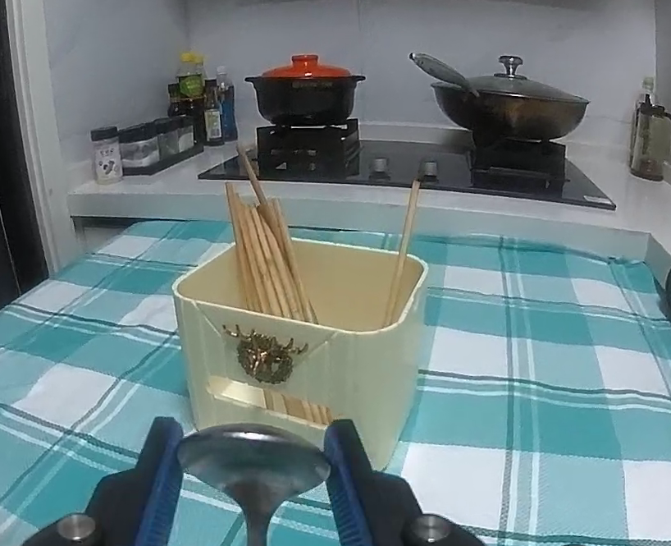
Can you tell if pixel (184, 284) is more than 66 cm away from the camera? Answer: no
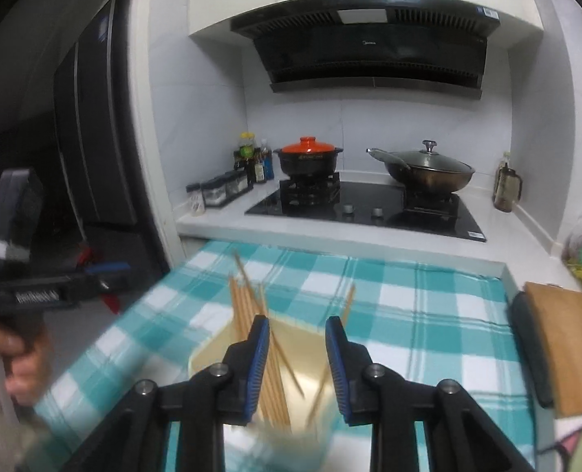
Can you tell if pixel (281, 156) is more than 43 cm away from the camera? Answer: yes
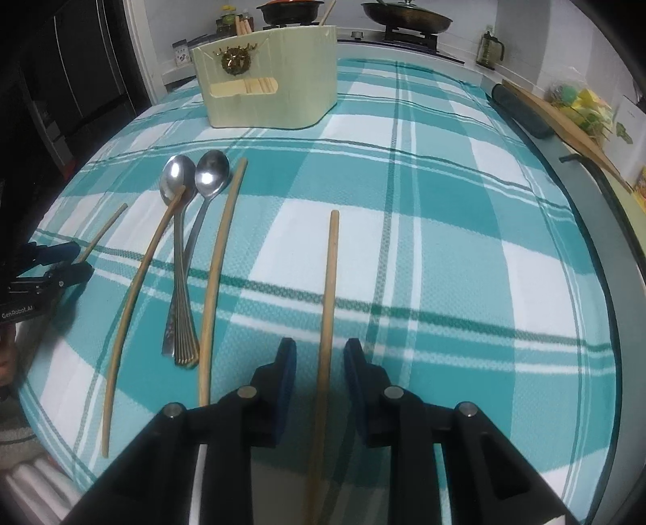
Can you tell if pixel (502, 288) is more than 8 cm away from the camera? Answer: yes
